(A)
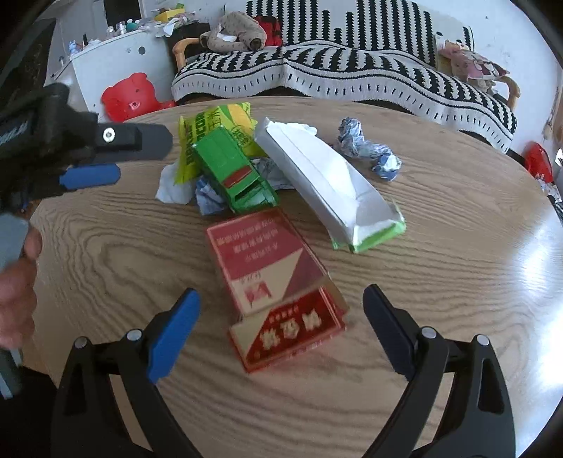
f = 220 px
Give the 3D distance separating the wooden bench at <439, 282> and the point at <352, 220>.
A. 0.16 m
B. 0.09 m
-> B
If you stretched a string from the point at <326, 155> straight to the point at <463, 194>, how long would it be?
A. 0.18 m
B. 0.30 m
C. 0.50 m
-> A
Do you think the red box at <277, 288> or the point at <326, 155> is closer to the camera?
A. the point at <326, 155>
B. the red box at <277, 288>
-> B
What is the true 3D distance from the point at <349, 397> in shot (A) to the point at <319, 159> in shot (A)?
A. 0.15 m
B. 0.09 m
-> A
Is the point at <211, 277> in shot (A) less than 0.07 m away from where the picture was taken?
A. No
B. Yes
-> A
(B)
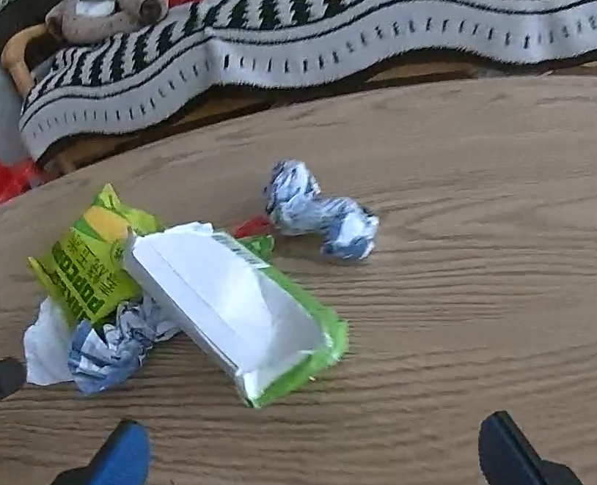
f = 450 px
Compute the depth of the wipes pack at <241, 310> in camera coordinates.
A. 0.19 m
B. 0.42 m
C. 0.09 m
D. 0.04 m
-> A
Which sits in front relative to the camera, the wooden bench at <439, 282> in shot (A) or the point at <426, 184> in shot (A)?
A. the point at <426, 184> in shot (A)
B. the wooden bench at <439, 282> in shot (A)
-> B
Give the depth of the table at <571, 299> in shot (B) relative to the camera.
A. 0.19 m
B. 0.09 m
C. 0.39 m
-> A
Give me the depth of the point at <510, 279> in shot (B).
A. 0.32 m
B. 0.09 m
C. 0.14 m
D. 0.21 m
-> D
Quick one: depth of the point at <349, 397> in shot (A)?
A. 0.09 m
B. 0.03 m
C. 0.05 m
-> A
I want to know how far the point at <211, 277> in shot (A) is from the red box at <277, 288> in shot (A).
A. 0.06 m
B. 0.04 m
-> A
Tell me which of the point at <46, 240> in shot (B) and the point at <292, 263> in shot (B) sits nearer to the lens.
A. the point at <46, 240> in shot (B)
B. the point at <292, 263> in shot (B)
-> B
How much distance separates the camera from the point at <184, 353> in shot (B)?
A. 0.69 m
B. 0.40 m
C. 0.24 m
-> C
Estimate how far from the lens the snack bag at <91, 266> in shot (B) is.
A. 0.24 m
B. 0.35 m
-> A
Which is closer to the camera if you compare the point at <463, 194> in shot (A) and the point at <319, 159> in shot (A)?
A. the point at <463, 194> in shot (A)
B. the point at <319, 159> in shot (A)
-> B
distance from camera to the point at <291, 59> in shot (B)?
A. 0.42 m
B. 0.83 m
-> B
